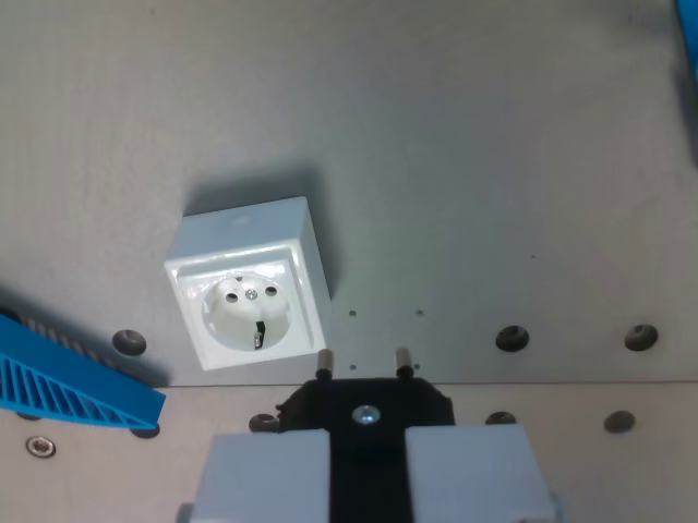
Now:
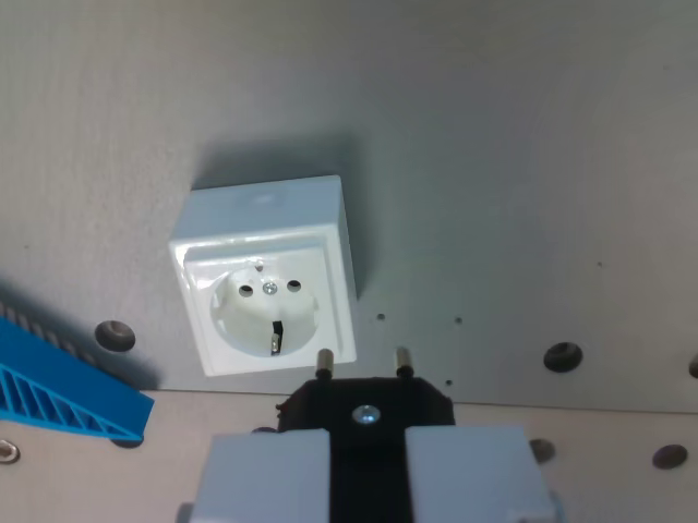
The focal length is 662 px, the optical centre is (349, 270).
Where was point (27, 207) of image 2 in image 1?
[49, 239]
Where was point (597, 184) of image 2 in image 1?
[522, 190]
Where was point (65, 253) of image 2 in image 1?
[83, 275]
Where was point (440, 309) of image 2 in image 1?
[401, 304]
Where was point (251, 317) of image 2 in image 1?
[237, 319]
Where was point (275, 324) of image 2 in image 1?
[258, 323]
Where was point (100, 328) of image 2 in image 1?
[117, 337]
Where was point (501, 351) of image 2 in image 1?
[458, 336]
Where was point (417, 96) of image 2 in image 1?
[362, 128]
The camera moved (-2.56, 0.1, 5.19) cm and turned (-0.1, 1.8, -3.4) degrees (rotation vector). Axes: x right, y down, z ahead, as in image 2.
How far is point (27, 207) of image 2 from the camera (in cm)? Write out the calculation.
Match in image 1: (49, 239)
Lens distortion: small
Corrected for the turn = (49, 239) rotated by (0.1, -1.8, 3.4) degrees = (26, 219)
Shift in y = 219 − 207 = 12 px
Pixels from centre = 219 − 270 = -51 px
Depth = (focal length × move down − pixels from centre × move ahead) / shift = (662 × 0.1 − (-51) × 5.19) / 12 = (66.2 − (-264.69)) / 12 = 330.89 / 12 = 27.6 cm
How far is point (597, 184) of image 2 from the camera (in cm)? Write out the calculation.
Match in image 1: (522, 190)
Lens distortion: small
Corrected for the turn = (522, 190) rotated by (0.1, -1.8, 3.4) degrees = (504, 199)
Shift in x = 504 − 597 = -93 px
Pixels from centre = 504 − 349 = 155 px
Depth = (focal length × move right − pixels from centre × move ahead) / shift = (662 × (-2.56) − 155 × 5.19) / (-93) = (-1694.72 − 804.45) / (-93) = -2499.17 / (-93) = 26.9 cm
